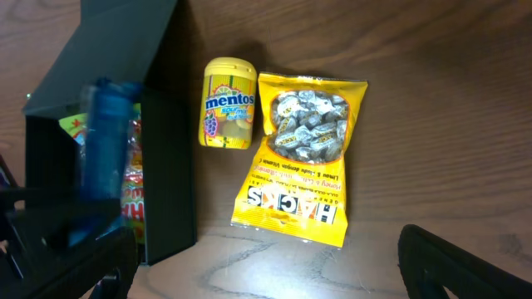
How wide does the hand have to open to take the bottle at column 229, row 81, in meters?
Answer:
Something like 0.053m.
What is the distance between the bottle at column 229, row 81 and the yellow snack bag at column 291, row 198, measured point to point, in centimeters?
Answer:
I get 13.0cm.
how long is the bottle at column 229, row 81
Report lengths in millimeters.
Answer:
I'd guess 90mm.
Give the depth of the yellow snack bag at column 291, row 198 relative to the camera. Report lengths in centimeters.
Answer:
Estimated at 26.1cm.
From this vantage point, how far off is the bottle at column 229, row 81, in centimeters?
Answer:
Approximately 26.9cm.
